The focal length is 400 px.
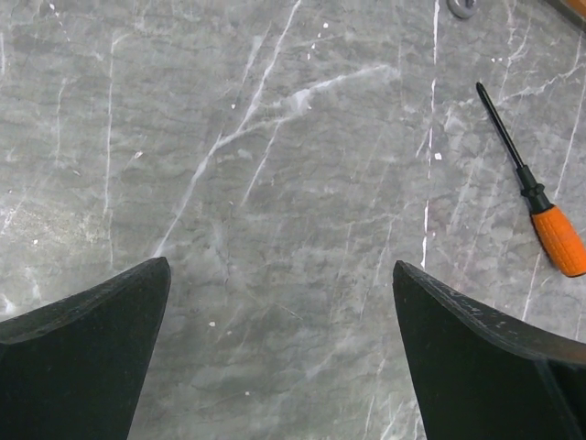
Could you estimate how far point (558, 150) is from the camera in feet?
1.241

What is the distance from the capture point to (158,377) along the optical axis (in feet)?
0.662

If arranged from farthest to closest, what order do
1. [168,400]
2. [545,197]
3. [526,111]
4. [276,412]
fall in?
[526,111] → [545,197] → [276,412] → [168,400]

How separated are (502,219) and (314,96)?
194 mm

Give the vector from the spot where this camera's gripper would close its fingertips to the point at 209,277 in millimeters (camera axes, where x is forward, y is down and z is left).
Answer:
(69, 13, 41)

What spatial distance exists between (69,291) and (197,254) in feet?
0.209

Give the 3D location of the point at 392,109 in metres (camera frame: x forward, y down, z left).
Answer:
(0.290, -0.081, -0.073)

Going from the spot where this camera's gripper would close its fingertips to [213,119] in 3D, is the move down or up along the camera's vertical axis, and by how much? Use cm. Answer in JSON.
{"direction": "up", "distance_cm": 7.6}

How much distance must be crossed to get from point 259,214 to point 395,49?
171 mm

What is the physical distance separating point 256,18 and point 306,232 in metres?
0.138

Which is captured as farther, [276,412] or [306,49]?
[306,49]

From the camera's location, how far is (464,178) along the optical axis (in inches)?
12.42

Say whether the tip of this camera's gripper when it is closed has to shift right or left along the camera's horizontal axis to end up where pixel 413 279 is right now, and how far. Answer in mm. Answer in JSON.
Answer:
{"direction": "right", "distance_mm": 43}

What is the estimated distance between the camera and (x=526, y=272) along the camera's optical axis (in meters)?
0.337

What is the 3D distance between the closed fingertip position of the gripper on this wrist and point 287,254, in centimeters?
9.1

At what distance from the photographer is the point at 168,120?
0.714ft

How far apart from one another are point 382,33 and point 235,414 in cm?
27.7

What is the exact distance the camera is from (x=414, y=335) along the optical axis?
0.125 m

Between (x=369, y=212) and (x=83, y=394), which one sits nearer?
(x=83, y=394)

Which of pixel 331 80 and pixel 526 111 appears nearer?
pixel 331 80

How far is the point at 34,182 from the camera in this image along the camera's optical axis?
18.7cm

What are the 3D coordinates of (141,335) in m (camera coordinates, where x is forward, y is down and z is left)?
(0.124, 0.036, 0.047)

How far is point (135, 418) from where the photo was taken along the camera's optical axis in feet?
0.640

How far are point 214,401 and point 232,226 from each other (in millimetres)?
96

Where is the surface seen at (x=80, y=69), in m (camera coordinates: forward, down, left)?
(0.201, -0.077, 0.109)

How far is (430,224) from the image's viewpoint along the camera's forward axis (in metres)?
0.294

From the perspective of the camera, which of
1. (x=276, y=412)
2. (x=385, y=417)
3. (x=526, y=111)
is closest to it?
(x=276, y=412)
